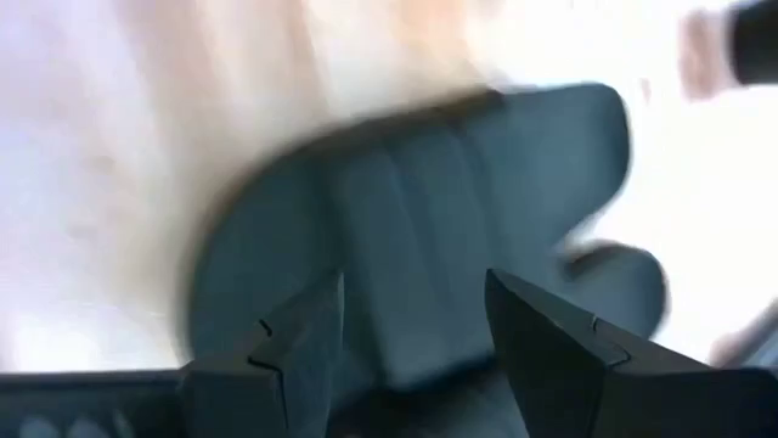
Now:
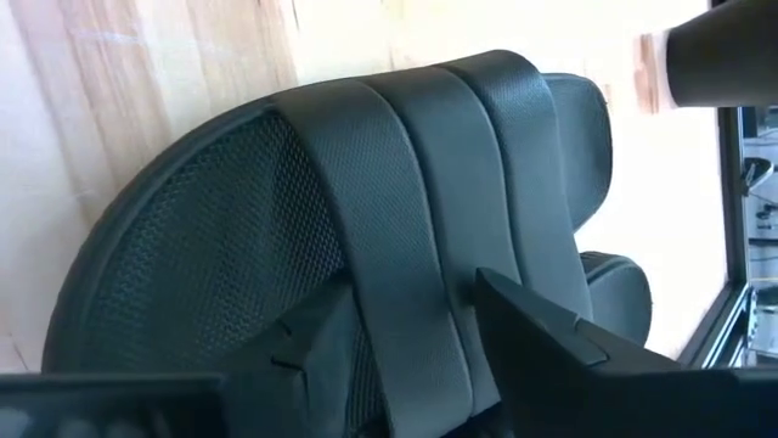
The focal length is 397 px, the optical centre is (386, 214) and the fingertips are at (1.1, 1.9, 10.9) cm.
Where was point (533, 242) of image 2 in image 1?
[518, 240]
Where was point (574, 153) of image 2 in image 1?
[583, 151]
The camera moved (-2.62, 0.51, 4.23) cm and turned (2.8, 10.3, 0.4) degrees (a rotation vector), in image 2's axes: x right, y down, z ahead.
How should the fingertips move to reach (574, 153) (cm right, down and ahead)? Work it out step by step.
Match in image 1: (583, 151)
Lens distortion: small
Corrected for the turn = (583, 151) rotated by (-2.8, -10.3, -0.4) degrees = (499, 173)
Parallax in x = 499 - 574 = -75 px
Pixels from centre = 499 - 386 = 113 px
Depth = (focal length * move right - pixels from centre * move ahead) / parallax = (397 * (-2.62) - 113 * 4.23) / (-75) = (-1040.14 - 477.99) / (-75) = -1518.13 / (-75) = 20.2 cm
Right of the camera = (x - centre x) * depth / focal length = (574 - 386) * 20.2 / 397 = 9.6 cm
Down from the camera = (y - centre y) * depth / focal length = (153 - 214) * 20.2 / 397 = -3.1 cm
Offset = (right, down, depth) - fingertips = (9.6, -3.1, 20.2) - (1.1, 1.9, 10.9) = (8.5, -5.0, 9.3) cm
Between the fingers? no
